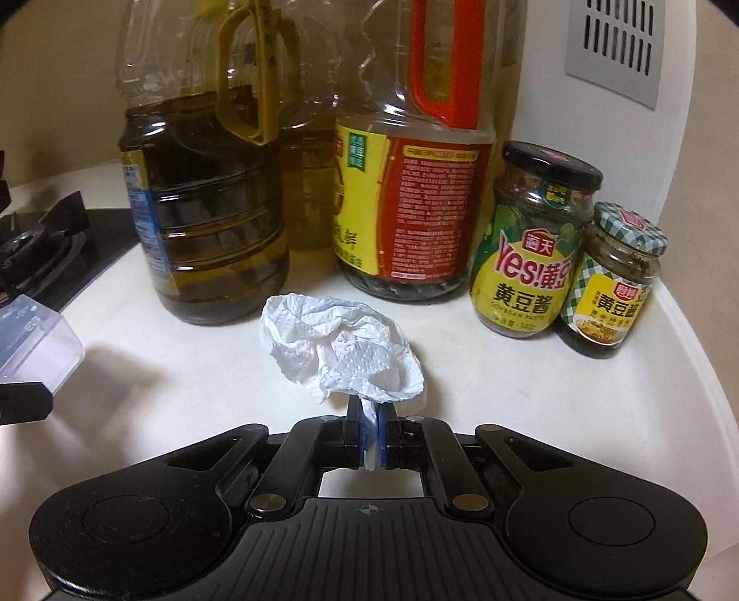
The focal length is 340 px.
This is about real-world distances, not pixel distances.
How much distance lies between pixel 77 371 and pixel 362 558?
246mm

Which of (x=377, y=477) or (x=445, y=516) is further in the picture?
(x=377, y=477)

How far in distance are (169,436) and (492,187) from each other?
9.38 inches

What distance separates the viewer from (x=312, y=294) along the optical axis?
0.832ft

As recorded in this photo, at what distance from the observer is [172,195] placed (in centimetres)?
16.1

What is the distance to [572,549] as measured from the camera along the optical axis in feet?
0.128

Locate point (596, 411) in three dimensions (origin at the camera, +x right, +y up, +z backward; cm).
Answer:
(14.6, -5.8, -17.7)

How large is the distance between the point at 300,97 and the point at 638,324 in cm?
30.9

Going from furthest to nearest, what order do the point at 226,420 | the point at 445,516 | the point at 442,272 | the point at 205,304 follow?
the point at 442,272, the point at 205,304, the point at 226,420, the point at 445,516

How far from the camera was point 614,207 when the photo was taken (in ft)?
0.604

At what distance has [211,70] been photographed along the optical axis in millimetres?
137

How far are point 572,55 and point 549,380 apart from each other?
228 mm

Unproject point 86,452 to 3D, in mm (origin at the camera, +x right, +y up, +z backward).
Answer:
(-159, -76, -138)

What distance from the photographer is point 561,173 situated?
0.154 metres

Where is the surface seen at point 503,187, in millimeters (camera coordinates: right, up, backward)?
(81, 77, -183)

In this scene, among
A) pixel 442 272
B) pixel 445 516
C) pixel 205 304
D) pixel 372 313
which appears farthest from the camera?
pixel 442 272

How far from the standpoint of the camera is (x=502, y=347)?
0.220 m

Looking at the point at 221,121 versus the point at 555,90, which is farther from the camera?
the point at 555,90

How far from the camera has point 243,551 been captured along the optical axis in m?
0.042

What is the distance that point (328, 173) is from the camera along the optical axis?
24.9cm

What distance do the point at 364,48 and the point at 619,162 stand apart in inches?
7.86

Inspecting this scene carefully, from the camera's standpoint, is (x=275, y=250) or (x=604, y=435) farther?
(x=275, y=250)

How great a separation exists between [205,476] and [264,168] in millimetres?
180
